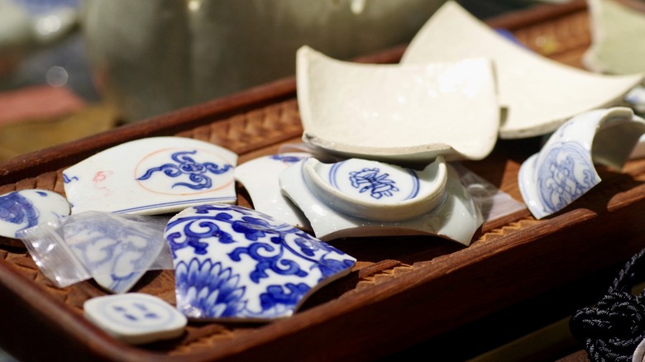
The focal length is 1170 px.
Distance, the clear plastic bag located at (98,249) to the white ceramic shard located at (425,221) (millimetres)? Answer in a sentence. The segment joining the clear plastic bag located at (98,249) and the white ceramic shard located at (425,221) has a length of 125 millimetres.
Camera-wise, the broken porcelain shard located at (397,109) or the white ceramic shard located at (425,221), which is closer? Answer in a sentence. Of the broken porcelain shard located at (397,109) and the white ceramic shard located at (425,221), the lower depth value goes to the white ceramic shard.
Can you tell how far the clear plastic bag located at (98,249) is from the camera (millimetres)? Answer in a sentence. The clear plastic bag located at (98,249) is at a depth of 427 millimetres.
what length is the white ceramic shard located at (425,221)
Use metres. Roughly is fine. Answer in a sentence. A ruler laid along the white ceramic shard located at (425,221) would read about 0.08 metres.
